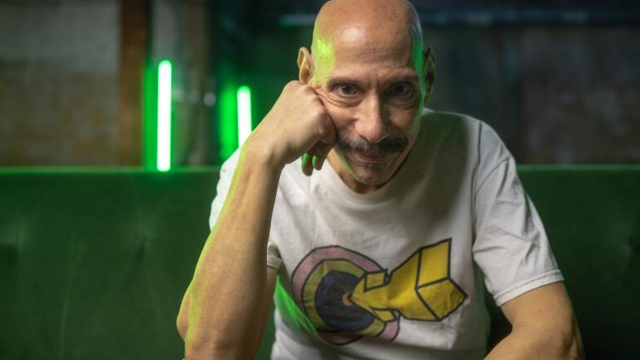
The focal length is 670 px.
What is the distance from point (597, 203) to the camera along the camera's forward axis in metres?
1.73

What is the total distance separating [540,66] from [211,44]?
208 inches

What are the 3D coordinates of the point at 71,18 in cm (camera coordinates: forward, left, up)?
(1128, 404, 263)

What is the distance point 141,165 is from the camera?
5.67m

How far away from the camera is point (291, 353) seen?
1356 mm

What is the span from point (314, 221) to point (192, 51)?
8.83 metres

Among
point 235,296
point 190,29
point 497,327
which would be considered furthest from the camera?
point 190,29

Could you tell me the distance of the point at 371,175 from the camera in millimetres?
1187

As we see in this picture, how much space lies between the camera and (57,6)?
11297 millimetres

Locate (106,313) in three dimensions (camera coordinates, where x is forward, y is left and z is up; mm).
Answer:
(1800, 561, -352)

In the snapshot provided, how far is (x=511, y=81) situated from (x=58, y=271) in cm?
992

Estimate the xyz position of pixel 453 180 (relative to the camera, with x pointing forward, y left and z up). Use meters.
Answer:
(1.27, -0.26, 0.00)

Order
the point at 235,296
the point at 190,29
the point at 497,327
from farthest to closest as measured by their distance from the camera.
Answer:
the point at 190,29
the point at 497,327
the point at 235,296

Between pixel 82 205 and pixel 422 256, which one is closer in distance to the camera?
pixel 422 256

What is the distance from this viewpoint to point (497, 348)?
1041mm

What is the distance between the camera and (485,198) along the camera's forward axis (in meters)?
1.23

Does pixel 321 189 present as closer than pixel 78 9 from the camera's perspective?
Yes

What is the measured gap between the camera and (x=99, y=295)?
1811 mm

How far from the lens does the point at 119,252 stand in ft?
6.00

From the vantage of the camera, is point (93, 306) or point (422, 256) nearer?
point (422, 256)

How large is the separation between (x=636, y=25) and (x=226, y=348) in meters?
11.1

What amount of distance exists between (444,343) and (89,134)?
10.9 m

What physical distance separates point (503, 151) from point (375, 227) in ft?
0.96
